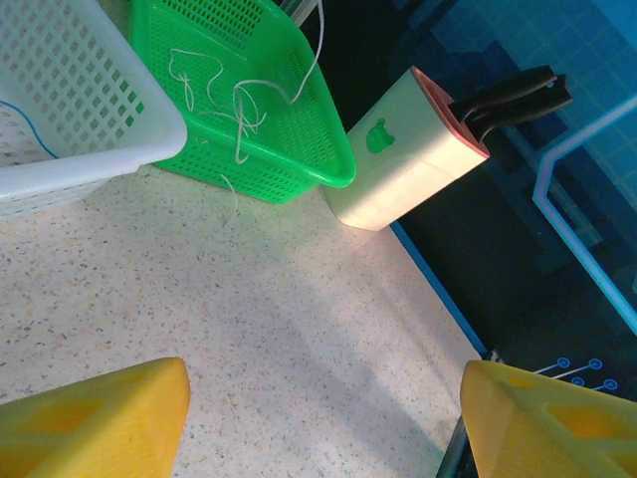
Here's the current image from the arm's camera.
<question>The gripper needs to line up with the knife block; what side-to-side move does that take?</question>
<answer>right: 10.8 cm</answer>
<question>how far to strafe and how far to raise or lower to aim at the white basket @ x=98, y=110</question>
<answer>left: 17.6 cm and up: 2.7 cm</answer>
